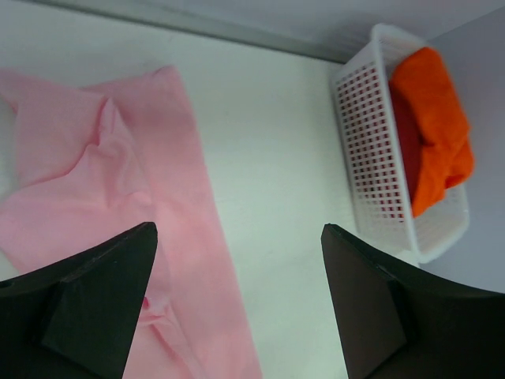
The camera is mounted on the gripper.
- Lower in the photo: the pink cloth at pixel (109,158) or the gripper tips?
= the gripper tips
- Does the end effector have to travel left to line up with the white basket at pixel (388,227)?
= no
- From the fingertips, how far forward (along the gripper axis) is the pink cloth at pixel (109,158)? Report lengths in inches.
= 4.3
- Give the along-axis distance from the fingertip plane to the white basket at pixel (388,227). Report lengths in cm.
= 17.4
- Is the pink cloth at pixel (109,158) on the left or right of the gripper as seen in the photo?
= left
